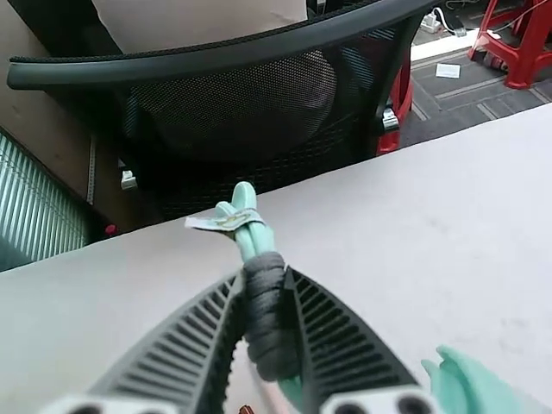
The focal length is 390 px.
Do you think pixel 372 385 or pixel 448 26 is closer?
pixel 372 385

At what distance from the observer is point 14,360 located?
39.0cm

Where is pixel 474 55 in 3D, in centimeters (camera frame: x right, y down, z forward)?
(87.7, -67.8, 173.3)

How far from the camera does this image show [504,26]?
1771mm

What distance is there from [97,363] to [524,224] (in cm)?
45.1

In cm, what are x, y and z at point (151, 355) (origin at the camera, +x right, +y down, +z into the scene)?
(-2.9, 3.4, 9.0)

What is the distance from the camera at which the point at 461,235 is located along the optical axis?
406 mm

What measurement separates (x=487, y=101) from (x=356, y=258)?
4.800 ft

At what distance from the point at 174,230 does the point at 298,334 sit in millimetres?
368

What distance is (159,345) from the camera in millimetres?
93

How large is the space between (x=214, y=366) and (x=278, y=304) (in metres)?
0.040

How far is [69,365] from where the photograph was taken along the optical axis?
381 mm

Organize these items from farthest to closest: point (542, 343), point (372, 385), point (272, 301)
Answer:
point (542, 343)
point (272, 301)
point (372, 385)

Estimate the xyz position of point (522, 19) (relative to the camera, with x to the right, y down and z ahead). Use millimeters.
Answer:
(1093, -843, 1727)

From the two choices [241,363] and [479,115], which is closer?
[241,363]

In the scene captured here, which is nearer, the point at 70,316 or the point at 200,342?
the point at 200,342

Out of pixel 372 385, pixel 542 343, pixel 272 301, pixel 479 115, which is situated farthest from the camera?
pixel 479 115

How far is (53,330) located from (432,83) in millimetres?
1683

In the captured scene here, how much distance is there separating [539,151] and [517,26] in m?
1.676

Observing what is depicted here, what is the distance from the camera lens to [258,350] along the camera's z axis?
0.128 meters

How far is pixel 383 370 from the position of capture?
3.38 inches

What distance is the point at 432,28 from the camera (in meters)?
1.882

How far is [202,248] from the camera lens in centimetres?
43.5
